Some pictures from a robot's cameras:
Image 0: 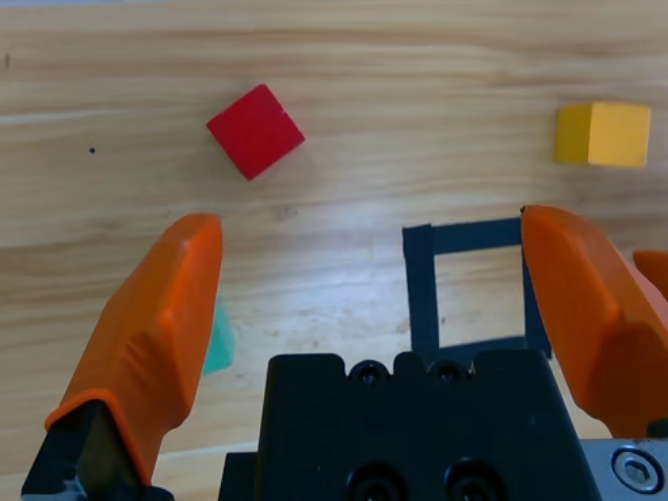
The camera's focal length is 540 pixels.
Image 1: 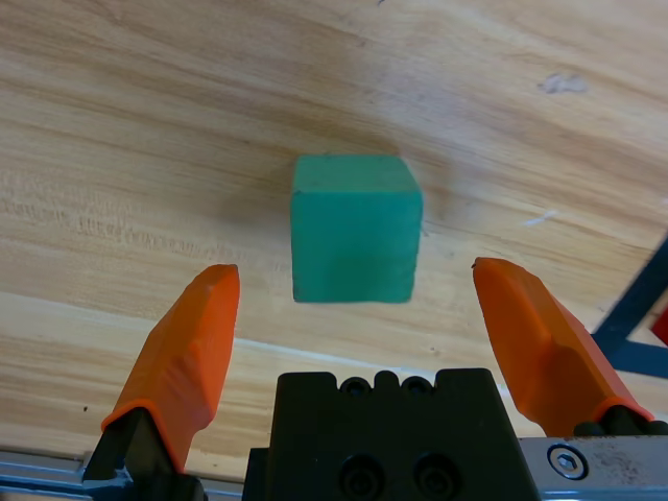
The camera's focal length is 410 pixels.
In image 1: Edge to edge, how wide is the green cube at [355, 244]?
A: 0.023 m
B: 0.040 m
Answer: B: 0.040 m
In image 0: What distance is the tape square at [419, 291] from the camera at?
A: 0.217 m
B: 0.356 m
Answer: B: 0.356 m
